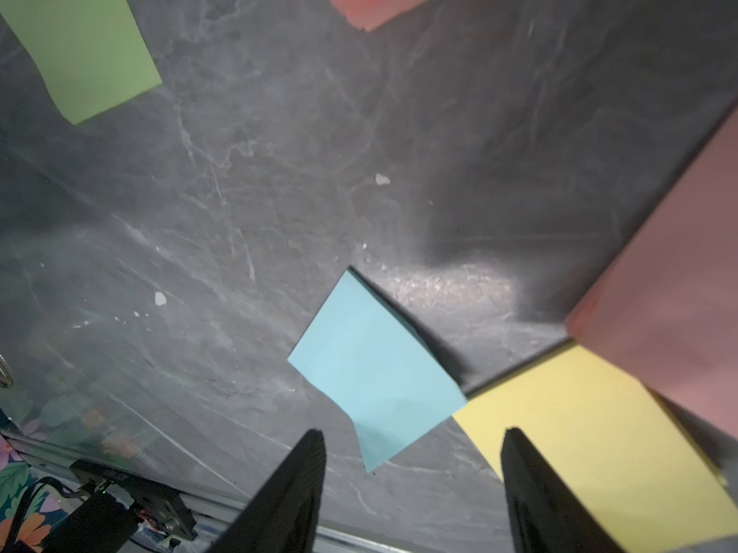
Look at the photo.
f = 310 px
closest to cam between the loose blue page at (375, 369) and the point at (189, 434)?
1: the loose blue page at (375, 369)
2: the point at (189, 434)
1
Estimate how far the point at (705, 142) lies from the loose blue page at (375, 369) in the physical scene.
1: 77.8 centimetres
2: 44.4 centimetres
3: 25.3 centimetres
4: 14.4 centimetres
4
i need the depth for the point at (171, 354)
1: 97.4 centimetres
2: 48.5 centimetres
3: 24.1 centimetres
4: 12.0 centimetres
3
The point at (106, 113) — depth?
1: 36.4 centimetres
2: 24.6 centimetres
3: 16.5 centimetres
3
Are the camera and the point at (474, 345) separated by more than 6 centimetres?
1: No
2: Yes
2
